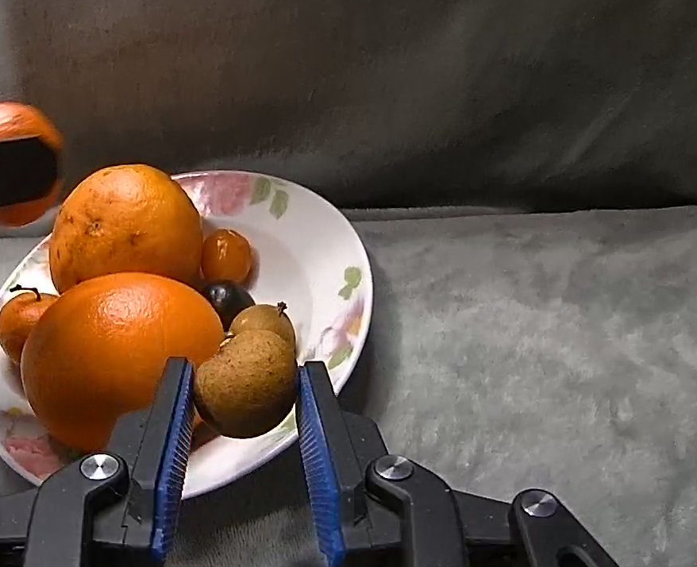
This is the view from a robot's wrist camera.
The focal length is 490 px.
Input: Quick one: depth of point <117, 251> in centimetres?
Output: 17.8 centimeters
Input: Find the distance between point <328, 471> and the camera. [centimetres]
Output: 8.4 centimeters
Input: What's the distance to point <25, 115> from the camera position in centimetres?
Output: 11.6 centimeters
